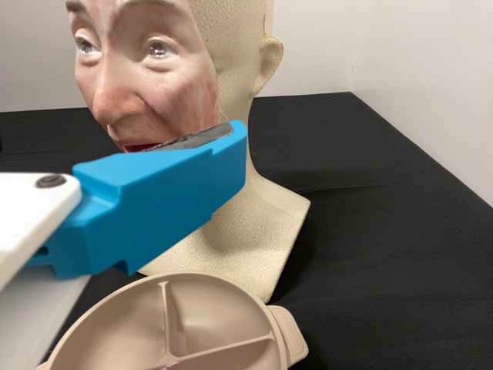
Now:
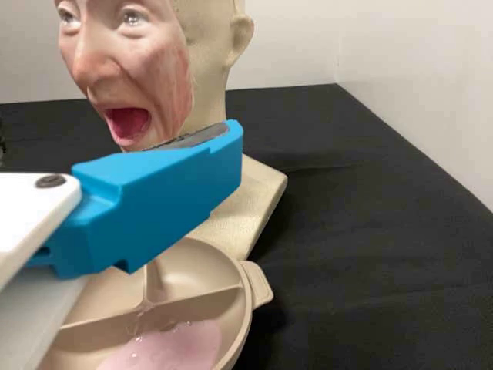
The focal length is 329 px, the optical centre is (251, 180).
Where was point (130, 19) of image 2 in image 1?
[156, 51]
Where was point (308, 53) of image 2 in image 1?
[321, 61]
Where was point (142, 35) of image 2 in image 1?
[169, 69]
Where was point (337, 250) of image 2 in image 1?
[369, 287]
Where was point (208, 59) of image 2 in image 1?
[235, 87]
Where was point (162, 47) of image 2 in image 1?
[190, 81]
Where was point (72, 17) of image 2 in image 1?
[91, 46]
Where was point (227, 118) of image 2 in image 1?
hidden
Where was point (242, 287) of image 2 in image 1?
[273, 340]
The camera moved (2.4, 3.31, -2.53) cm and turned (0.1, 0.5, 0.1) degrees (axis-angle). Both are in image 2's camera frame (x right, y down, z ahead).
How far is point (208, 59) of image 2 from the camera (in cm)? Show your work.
Same point in image 1: (235, 87)
Lens distortion: small
With the camera's turn undone = (235, 87) rotated by (-0.1, -0.5, -0.1) degrees = (232, 88)
Disparity in y = 88 − 59 = 29 px
Pixels from centre = 88 − 180 = -92 px
Depth = (focal length × move down − pixels from centre × move ahead) ÷ disparity = (329 × 3.31 − (-92) × (-2.53)) ÷ 29 = (1088.99 − 232.76) ÷ 29 = 856.23 ÷ 29 = 29.5 cm
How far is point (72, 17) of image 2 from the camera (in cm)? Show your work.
Same point in image 1: (91, 46)
Lens distortion: small
With the camera's turn undone = (91, 46) rotated by (-0.1, -0.5, -0.1) degrees = (87, 46)
Disparity in y = 46 − 17 = 29 px
Pixels from centre = 46 − 180 = -134 px
Depth = (focal length × move down − pixels from centre × move ahead) ÷ disparity = (329 × 3.31 − (-134) × (-2.53)) ÷ 29 = (1088.99 − 339.02) ÷ 29 = 749.97 ÷ 29 = 25.9 cm
